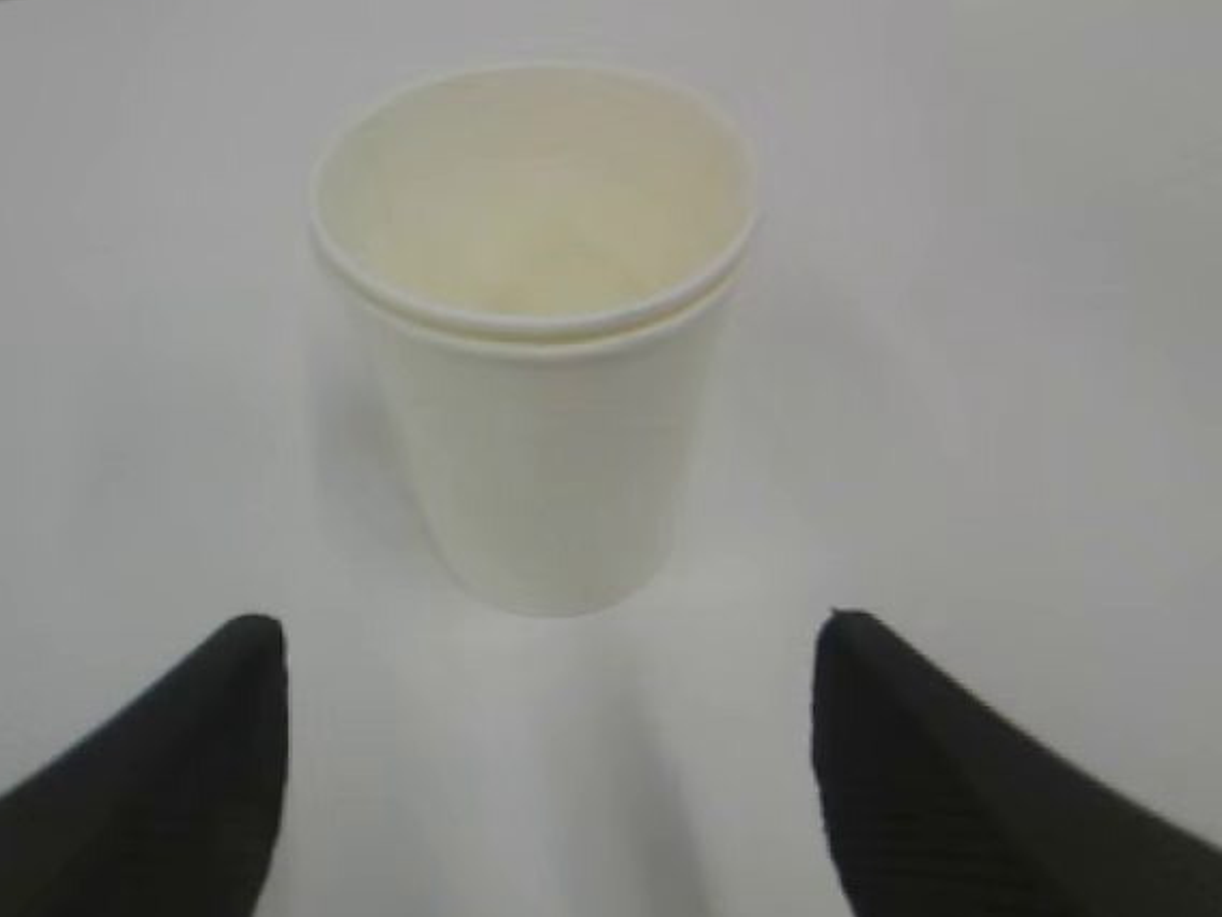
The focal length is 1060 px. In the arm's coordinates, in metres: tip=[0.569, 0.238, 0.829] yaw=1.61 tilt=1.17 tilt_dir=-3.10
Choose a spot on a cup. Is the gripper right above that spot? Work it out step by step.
Cup: pixel (530, 231)
Spot straight below the gripper: (556, 912)
Offset right in the picture ≈ -0.003 m
Offset up in the picture ≈ 0.106 m
Picture right, in the arm's axes = (cos(yaw), sin(yaw)) = (cos(1.61), sin(1.61)) = (-0.039, 0.999)
Picture up, in the arm's axes = (-sin(yaw), cos(yaw)) = (-0.999, -0.039)
Move = offset right × picture right + offset up × picture up = -0.003 × (-0.039, 0.999) + 0.106 × (-0.999, -0.039) = (-0.106, -0.007) m
New position = tip + move = (0.569, 0.238) + (-0.106, -0.007) = (0.463, 0.231) m
Distance to move = √((-0.106)² + (-0.007)²) = 0.106 m
Lined up (within 0.02 m)? 0.106 ≥ 0.02, so no
